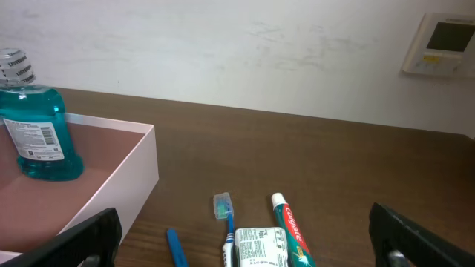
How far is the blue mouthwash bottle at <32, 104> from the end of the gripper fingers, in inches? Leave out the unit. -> 12.0
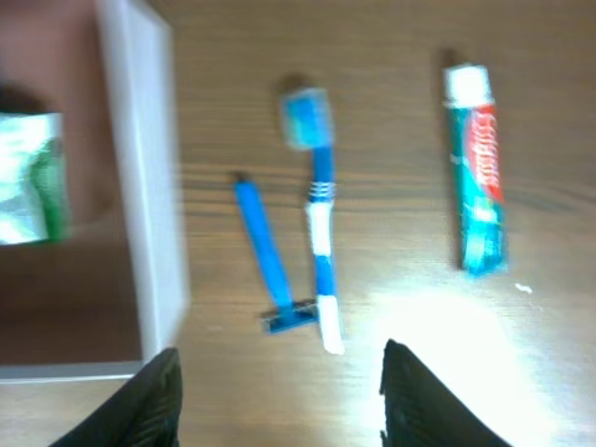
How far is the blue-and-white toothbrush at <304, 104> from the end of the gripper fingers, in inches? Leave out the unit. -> 7.8
